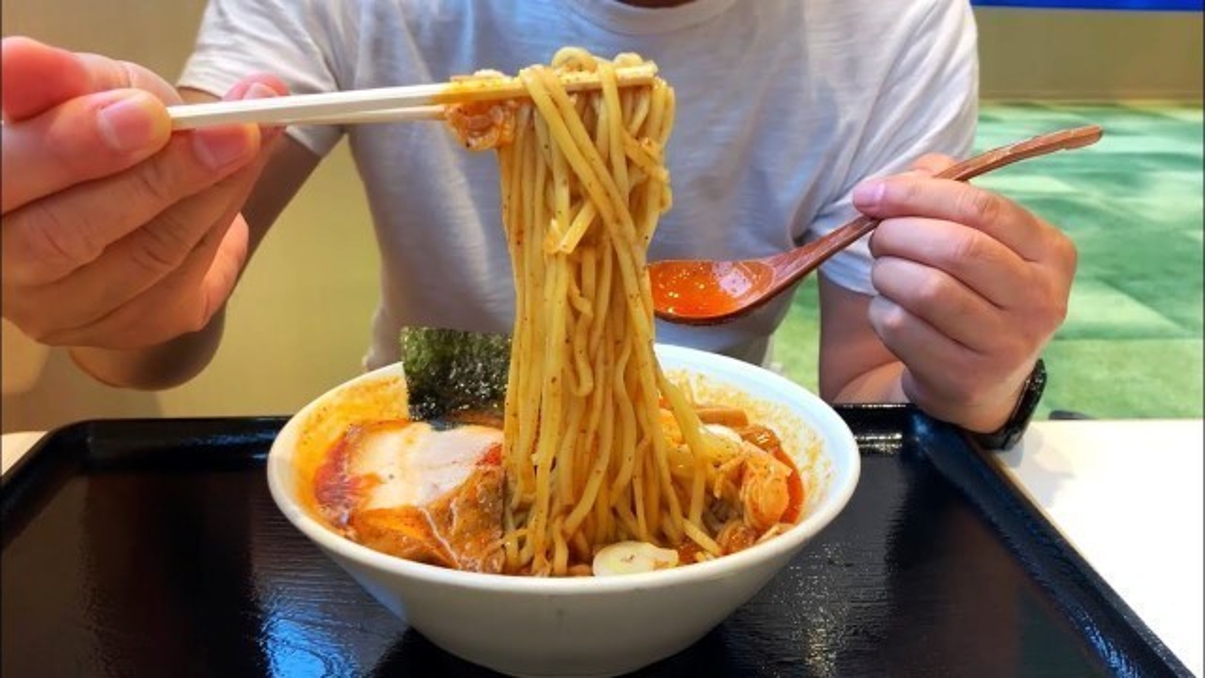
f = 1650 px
From the viewpoint of this photo, the bowl rim is 482 mm away.
The actual distance between the bowl rim seen at (595, 582) and the chopsticks seen at (383, 100) is close to 160 mm.
The distance of the spoon seen at (787, 268) from pixel (117, 503) is about 280 mm.
The segment joining pixel (32, 89) and the noodles seen at (594, 330) has a length of 193 mm.
Pixel (526, 177) and pixel (624, 0) are 242 mm apart.
From where the picture was taken, the noodles is about 551 mm away.
In camera coordinates, the spoon seen at (787, 268) has a depth of 677 mm.
The camera sees the chopsticks seen at (383, 100) at a depth of 504 mm.
